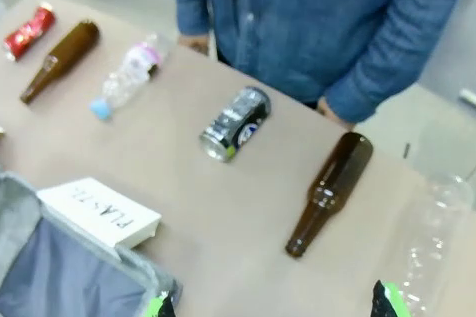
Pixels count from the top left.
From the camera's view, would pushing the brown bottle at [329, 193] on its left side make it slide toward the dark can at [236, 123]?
no
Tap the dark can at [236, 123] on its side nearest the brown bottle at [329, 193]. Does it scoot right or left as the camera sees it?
left
